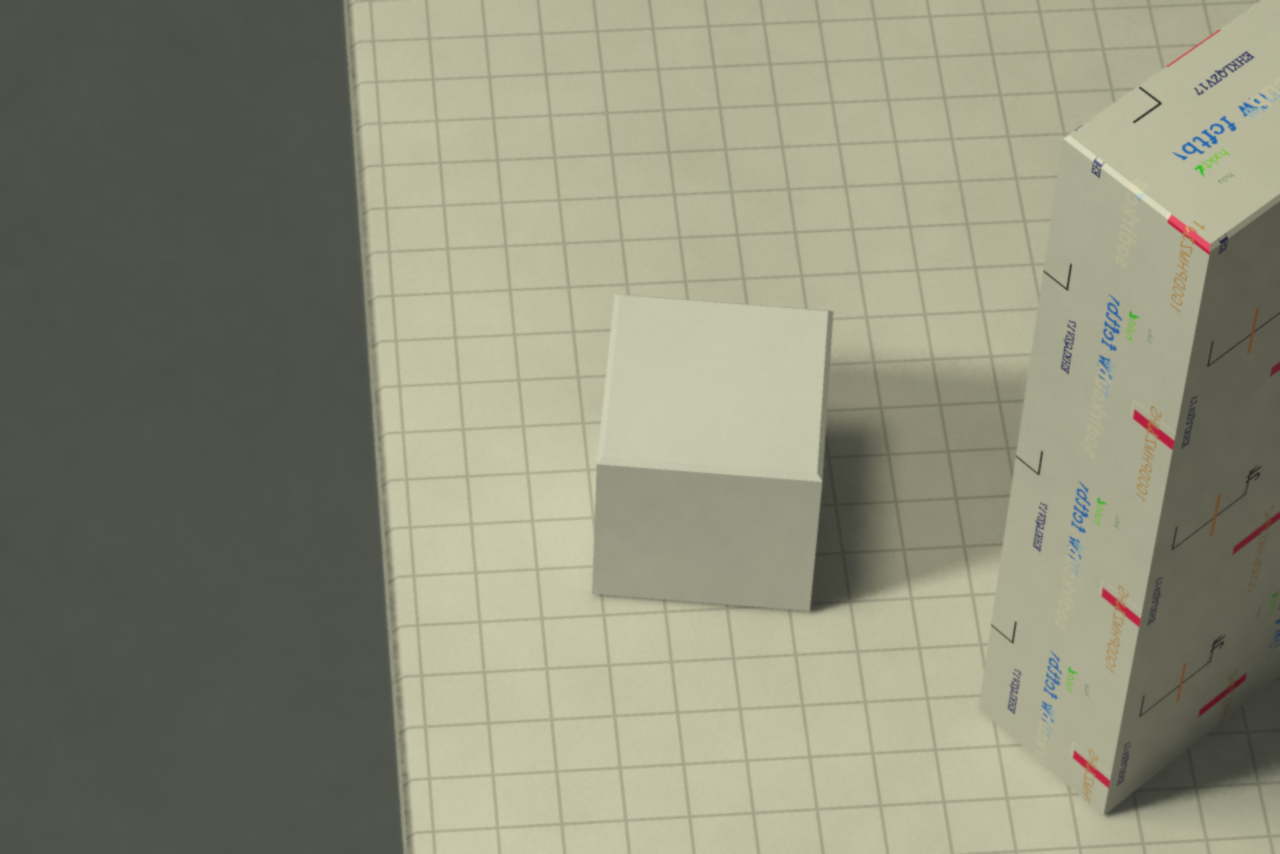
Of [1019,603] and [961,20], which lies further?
[961,20]

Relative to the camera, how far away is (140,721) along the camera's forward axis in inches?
74.80

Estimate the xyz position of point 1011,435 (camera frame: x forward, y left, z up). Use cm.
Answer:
(101.0, -8.0, -0.2)

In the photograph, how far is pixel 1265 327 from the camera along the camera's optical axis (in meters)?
0.851

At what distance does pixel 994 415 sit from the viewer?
1014 millimetres

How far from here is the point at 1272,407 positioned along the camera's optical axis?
877 millimetres

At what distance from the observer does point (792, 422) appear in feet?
3.122

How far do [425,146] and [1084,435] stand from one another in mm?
235

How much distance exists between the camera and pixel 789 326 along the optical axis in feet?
3.175

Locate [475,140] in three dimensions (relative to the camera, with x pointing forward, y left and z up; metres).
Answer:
(1.060, 0.037, 0.065)

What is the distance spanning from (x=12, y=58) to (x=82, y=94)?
0.040 m

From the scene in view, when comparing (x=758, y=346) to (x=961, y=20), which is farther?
(x=961, y=20)

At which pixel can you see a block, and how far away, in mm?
(711,452), 946 mm

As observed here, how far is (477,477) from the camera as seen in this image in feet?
3.276

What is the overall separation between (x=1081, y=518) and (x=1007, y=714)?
0.248 ft

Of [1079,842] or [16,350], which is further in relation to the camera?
[16,350]

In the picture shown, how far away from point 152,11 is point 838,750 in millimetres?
1253

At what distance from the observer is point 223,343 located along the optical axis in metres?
2.028
